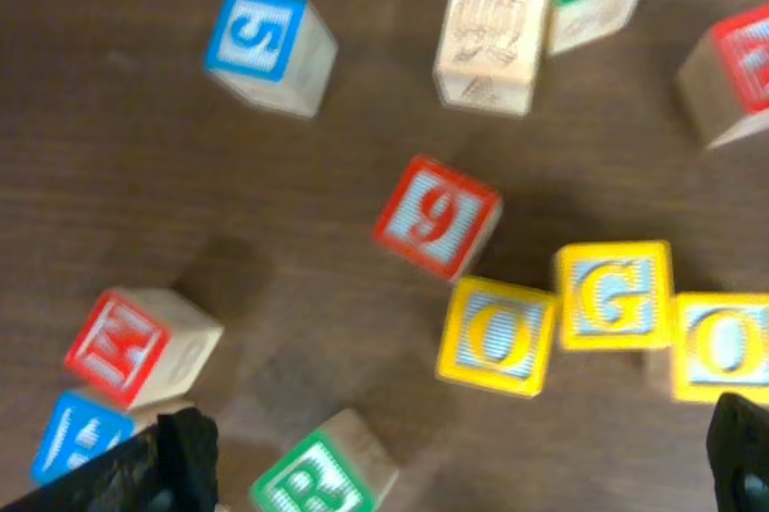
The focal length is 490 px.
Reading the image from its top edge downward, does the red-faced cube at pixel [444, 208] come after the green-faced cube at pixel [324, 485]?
no
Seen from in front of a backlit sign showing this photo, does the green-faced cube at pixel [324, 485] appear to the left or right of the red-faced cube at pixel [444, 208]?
left
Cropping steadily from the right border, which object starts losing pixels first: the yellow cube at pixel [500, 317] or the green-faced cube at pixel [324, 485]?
the yellow cube
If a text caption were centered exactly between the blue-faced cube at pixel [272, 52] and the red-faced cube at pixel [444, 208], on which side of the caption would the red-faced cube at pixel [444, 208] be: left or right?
right
